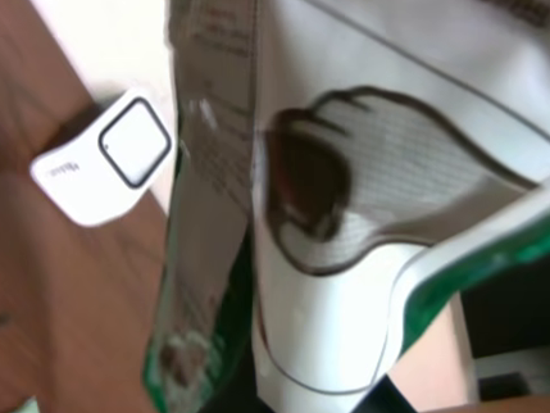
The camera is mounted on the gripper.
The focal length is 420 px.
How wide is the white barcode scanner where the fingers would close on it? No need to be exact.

Roughly 87 mm

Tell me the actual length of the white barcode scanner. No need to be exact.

Roughly 137 mm

